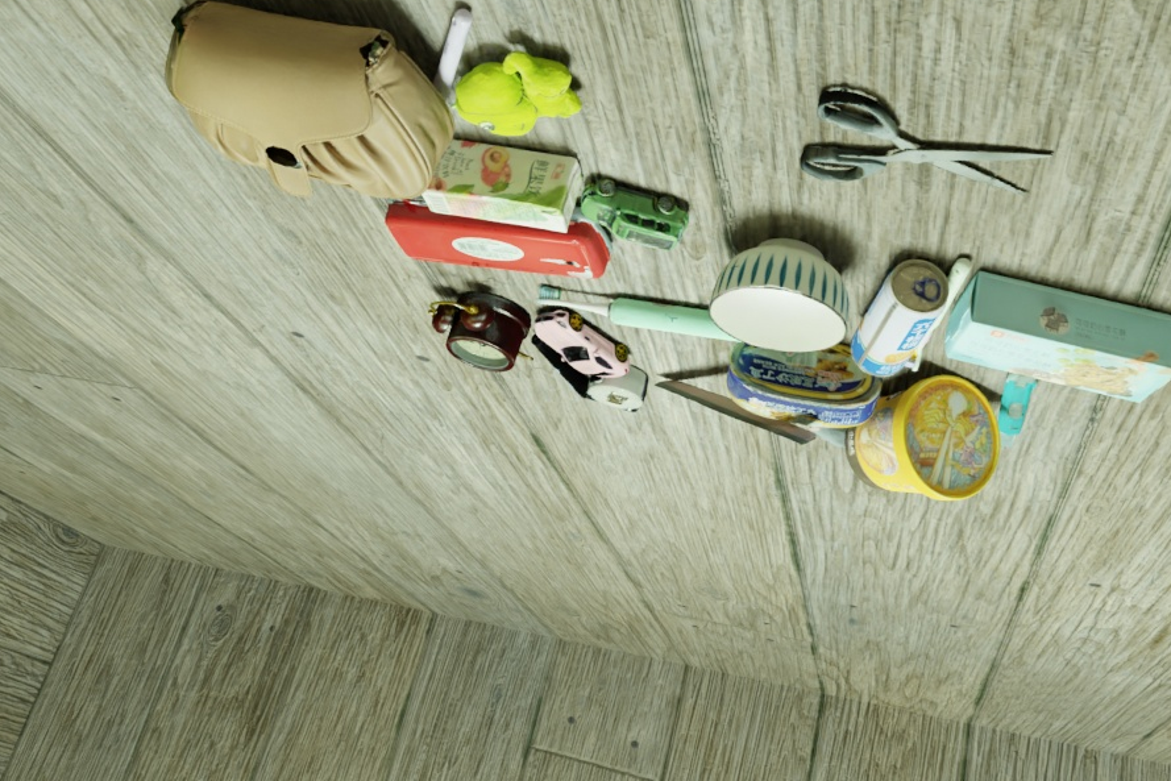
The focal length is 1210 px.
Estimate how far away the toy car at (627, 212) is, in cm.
99.5
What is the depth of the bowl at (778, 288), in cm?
101.3
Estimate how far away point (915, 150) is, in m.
0.841
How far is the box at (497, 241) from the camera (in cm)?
107.4
